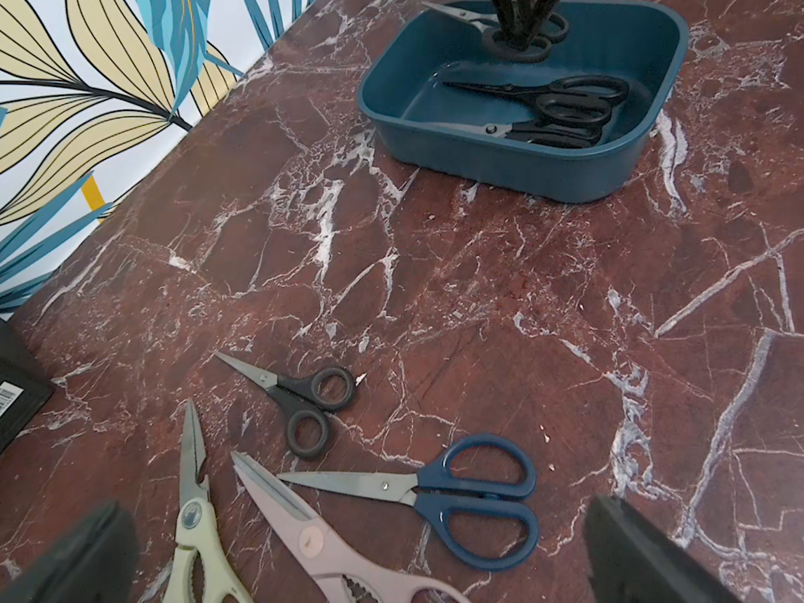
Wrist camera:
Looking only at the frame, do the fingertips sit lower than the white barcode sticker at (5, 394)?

Yes.

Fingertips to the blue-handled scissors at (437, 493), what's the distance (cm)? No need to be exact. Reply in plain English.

From the fingertips, the distance to the blue-handled scissors at (437, 493) comes to 22 cm.

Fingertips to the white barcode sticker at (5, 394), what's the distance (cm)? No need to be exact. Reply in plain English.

From the fingertips, the distance to the white barcode sticker at (5, 394) comes to 44 cm.

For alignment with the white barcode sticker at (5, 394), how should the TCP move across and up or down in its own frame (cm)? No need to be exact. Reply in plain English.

To line the gripper up with the white barcode sticker at (5, 394) in its own frame, it should move 30 cm left and 20 cm down.

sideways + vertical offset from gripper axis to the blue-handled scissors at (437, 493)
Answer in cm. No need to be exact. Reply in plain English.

To line the gripper up with the blue-handled scissors at (437, 493) in its own frame, it should move 5 cm right and 17 cm down.

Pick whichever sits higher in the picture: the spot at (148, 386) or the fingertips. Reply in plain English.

The spot at (148, 386) is higher in the picture.

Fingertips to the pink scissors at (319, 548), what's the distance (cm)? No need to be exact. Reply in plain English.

From the fingertips, the distance to the pink scissors at (319, 548) comes to 23 cm.

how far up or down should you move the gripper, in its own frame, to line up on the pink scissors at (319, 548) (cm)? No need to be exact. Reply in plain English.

The gripper's vertical error to the pink scissors at (319, 548), expressed in its own frame, is 19 cm down.

